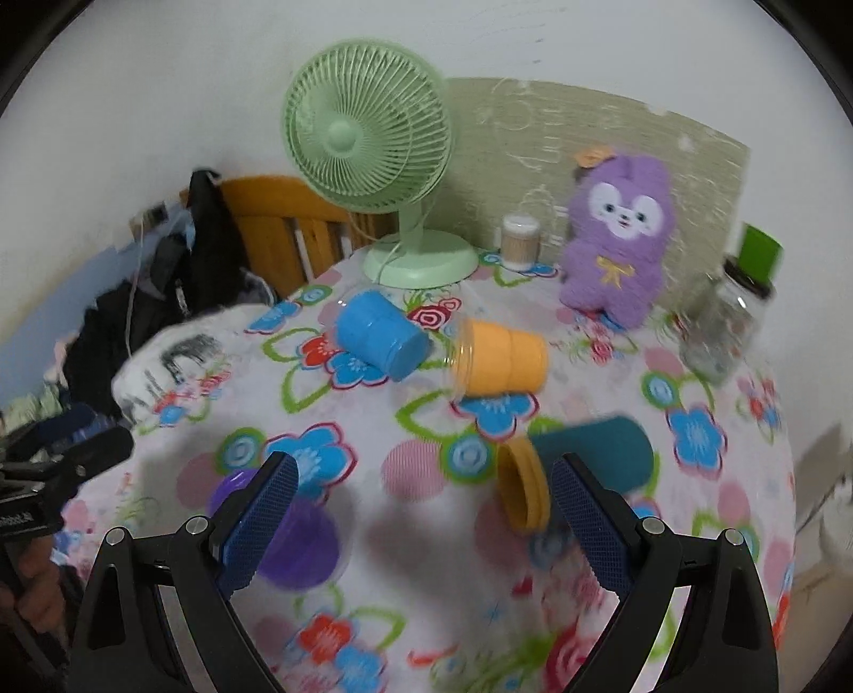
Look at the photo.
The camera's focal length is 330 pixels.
In physical terms, which is narrower: the blue cup located at 371,328 or the purple plush toy? -> blue cup
If the robot picked up the purple cup located at 303,552 and carried it to the green fan, would that object end up farther from the camera or closer to it than where it started? -> farther
On screen, is the green fan positioned down or up compared with the blue cup located at 371,328? -> up
With the purple plush toy as reference, answer right or left: where is the blue cup located at 371,328 in the image? -> left
Would you say the blue cup located at 371,328 is closer to the viewer than the purple cup located at 303,552, or farther from the viewer? -> farther
In this image, would the purple plush toy be right or left of the purple cup located at 303,552? -> right
